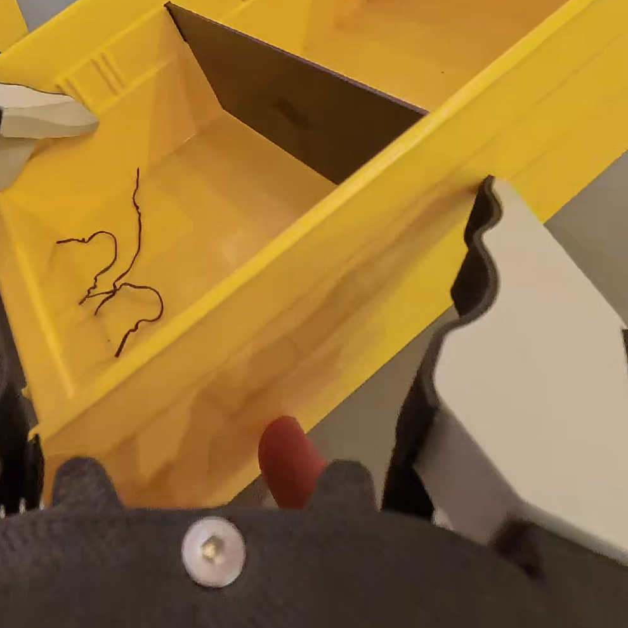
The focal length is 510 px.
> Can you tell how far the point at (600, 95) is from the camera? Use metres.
0.159
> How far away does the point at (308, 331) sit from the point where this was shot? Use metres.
0.141
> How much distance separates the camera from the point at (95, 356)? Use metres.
0.191
